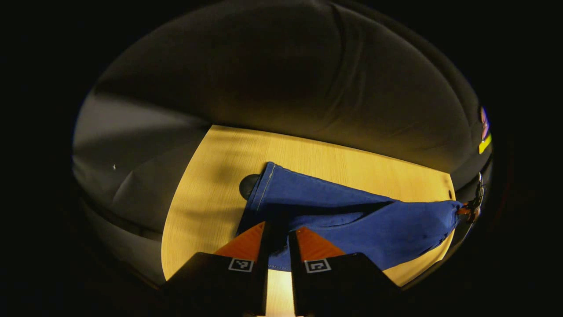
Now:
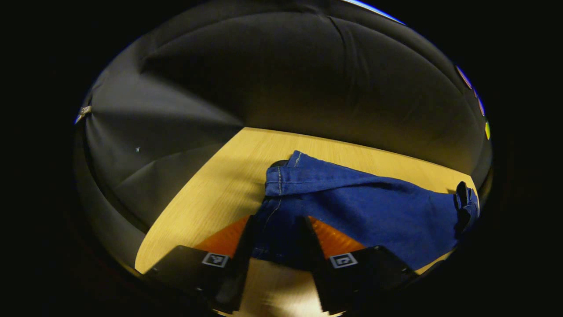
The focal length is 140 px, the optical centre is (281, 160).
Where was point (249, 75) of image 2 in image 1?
[209, 84]
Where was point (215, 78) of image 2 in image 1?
[174, 88]
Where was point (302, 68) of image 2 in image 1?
[270, 74]
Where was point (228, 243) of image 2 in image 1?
on the gripper
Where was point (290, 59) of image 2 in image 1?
[254, 65]
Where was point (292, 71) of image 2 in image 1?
[258, 78]
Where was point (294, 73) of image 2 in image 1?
[260, 80]
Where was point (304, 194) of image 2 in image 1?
[273, 201]
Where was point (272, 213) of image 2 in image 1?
[249, 219]
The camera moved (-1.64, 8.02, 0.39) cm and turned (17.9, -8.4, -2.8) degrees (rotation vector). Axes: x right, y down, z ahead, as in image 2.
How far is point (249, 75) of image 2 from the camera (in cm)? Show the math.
Match in image 1: (209, 84)
Lens distortion: too large to triangulate
Estimated depth ≈ 17.3 cm
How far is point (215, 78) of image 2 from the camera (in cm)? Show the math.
Match in image 1: (174, 88)
Lens distortion: too large to triangulate
Estimated depth ≈ 17.7 cm
